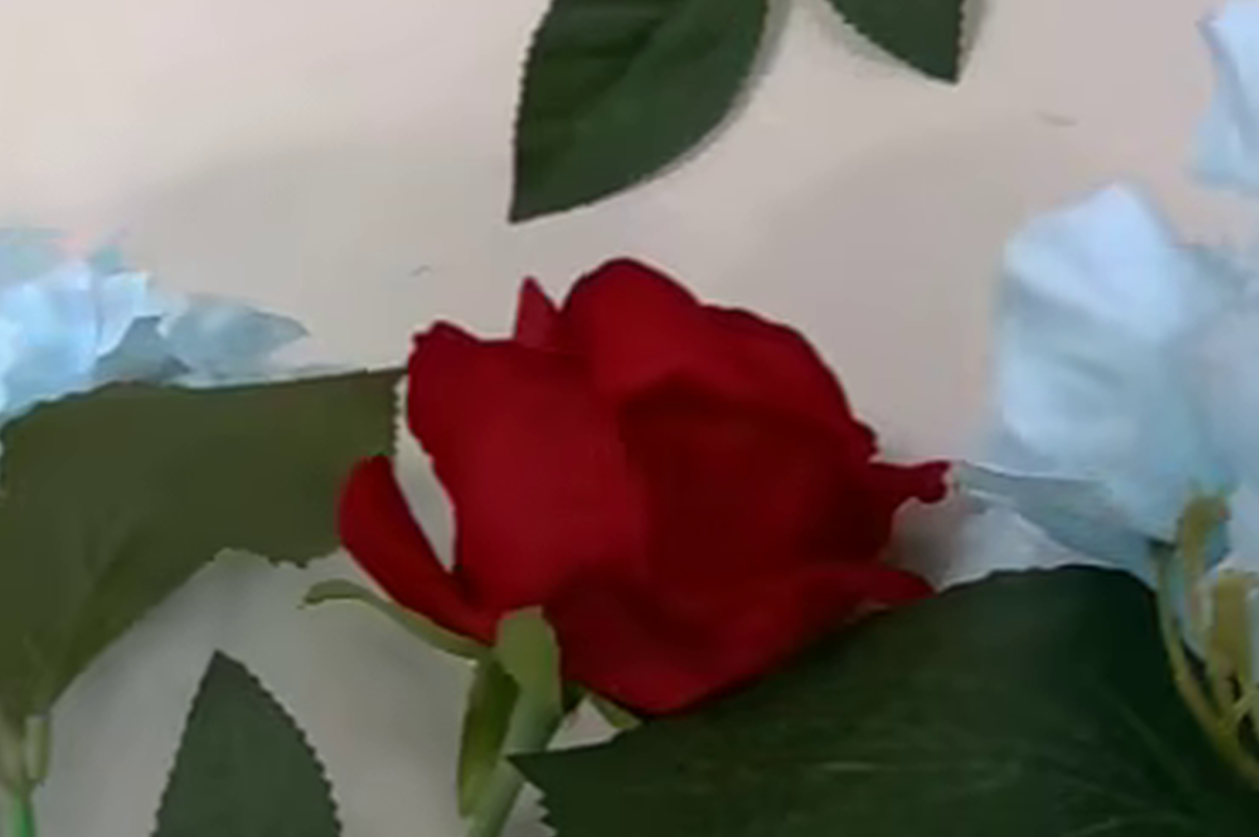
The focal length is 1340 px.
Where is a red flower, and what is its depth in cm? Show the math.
Position in the image: (672, 498)
Endpoints: (574, 679), (733, 310)
Apparent size = sqrt((733 - 574)^2 + (679 - 310)^2) = 402 px
Real size ≈ 5.7 cm
Depth = focal length * real size / apparent size = 1340 * 5.7 / 402 = 19.0 cm
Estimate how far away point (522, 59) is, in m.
0.295
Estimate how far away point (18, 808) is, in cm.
27.6
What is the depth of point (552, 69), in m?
0.276
